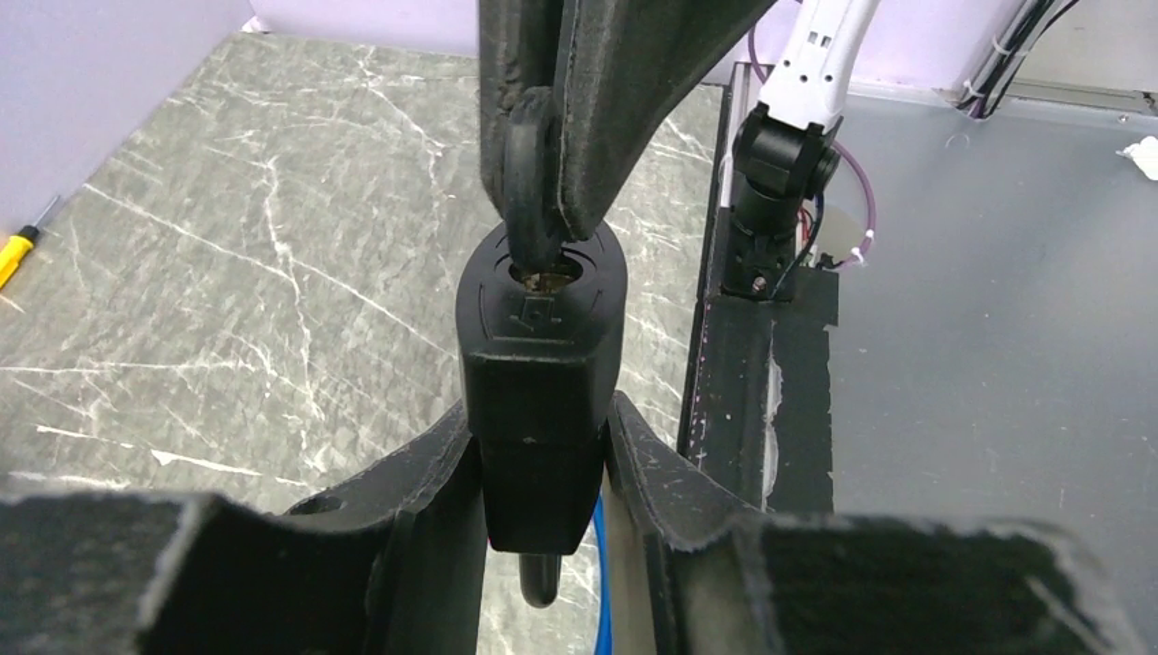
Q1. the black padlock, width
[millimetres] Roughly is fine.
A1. 25mm

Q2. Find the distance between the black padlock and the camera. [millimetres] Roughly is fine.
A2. 93mm

